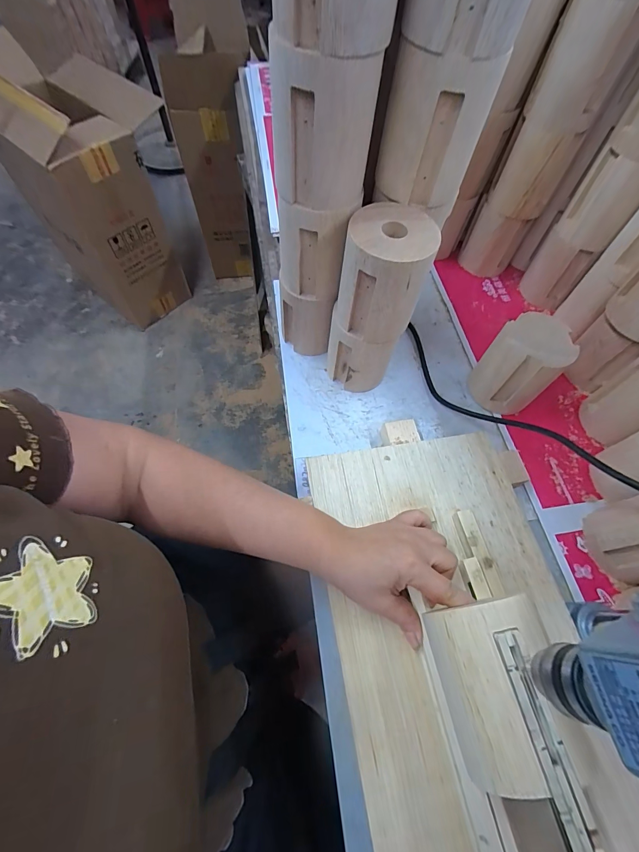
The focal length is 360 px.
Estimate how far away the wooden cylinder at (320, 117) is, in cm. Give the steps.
Opposite edges: (273, 23), (359, 205)
True size ≈ 16.5 cm
Size in pixels = √((359 - 273)² + (205 - 23)²) = 201 px
Depth = focal length × true size / size in pixels = 360 × 16.5 / 201 = 29.6 cm
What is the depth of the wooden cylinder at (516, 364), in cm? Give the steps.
Opposite edges: (477, 403), (563, 322)
True size ≈ 14.2 cm
Size in pixels = √((563 - 477)² + (403 - 322)²) = 118 px
Depth = focal length × true size / size in pixels = 360 × 14.2 / 118 = 43.3 cm
